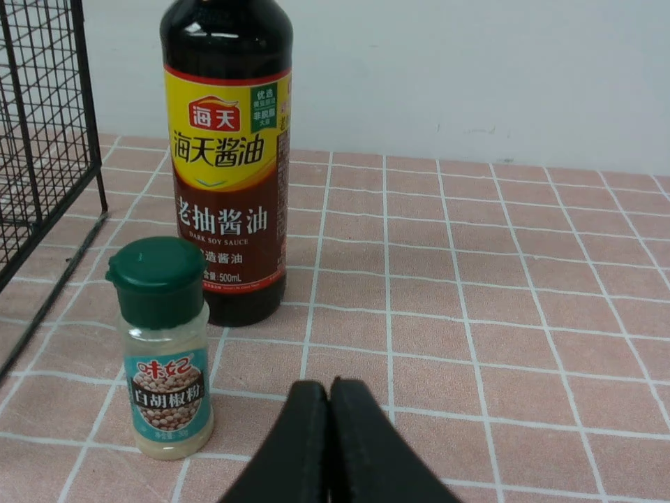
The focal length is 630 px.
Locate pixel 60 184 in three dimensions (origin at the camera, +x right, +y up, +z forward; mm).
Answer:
(-221, 54, 503)

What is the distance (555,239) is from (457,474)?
9.76 inches

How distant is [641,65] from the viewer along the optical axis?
0.539 meters

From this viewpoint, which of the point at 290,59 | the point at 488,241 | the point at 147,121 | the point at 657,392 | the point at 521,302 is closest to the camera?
the point at 290,59

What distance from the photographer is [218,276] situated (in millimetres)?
357

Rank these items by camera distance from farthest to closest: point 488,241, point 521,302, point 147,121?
1. point 147,121
2. point 488,241
3. point 521,302

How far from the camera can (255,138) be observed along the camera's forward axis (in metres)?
0.313

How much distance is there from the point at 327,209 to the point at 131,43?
224mm

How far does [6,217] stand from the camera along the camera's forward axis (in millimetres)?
457

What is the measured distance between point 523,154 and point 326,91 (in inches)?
7.45

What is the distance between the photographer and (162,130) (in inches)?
23.15

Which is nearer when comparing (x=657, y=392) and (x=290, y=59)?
(x=290, y=59)

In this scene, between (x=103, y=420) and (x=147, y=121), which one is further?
(x=147, y=121)

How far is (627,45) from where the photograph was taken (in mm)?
530

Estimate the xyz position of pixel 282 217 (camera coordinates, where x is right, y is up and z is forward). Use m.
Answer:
(-0.030, 0.019, 0.359)

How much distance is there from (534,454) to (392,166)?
1.042 feet

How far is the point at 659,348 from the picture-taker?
0.398 meters

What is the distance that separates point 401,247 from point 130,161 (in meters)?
0.253

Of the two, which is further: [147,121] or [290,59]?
[147,121]

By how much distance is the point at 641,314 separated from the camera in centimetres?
42.6

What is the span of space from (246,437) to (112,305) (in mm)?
133

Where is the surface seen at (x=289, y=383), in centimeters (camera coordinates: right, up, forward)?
(-2.5, -7.3, 34.7)

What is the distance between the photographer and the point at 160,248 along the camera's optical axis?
0.262m
